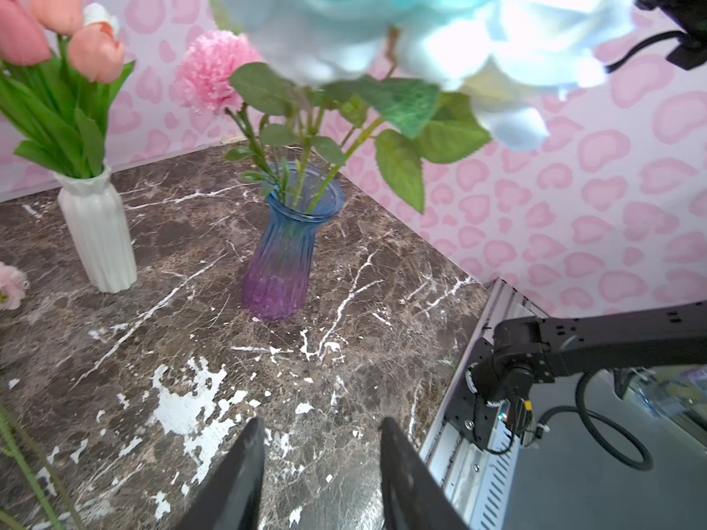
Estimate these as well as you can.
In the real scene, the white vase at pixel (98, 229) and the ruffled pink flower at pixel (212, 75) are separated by 25.7 cm, point to point.
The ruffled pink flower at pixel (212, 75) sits 18.7 cm from the camera.
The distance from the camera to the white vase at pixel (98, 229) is 31.8 cm.
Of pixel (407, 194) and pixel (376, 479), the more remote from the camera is pixel (376, 479).
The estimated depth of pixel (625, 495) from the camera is 53.3 cm.
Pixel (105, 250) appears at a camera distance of 34.2 cm.
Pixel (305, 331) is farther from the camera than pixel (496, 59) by 39.7 cm.
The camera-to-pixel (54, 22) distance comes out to 20.8 cm.
